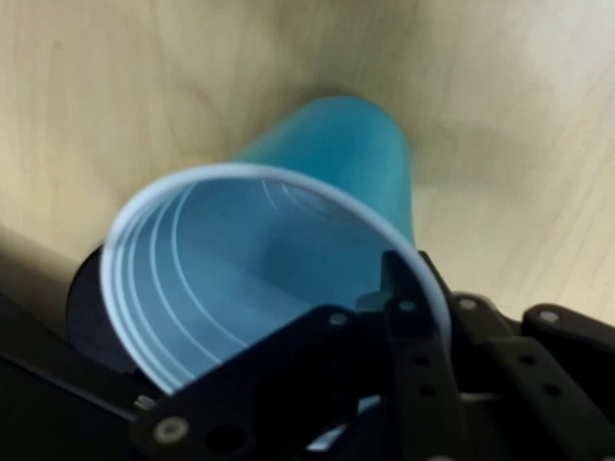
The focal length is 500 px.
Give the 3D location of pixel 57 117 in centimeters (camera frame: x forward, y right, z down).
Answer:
(28.7, -14.4, -6.5)

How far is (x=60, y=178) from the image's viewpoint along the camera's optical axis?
1.010ft

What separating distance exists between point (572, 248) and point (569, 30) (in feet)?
0.351

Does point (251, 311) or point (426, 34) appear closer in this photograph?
point (251, 311)

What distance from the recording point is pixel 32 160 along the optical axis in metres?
0.306

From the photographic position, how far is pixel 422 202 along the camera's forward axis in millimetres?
258

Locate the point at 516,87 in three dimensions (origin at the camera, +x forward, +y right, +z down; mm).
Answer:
(222, 94, -64)

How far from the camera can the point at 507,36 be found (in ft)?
0.698

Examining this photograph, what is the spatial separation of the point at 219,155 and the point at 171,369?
0.139 meters

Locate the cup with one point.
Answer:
[344,144]

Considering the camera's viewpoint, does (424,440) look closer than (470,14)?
Yes

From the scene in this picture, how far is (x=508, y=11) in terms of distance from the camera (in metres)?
0.208

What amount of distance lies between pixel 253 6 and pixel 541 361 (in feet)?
0.662

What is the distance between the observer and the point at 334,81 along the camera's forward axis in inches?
9.43

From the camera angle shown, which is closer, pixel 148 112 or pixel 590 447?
pixel 590 447

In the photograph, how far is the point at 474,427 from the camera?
0.087m

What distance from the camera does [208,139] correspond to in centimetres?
27.1

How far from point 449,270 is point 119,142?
0.657 feet
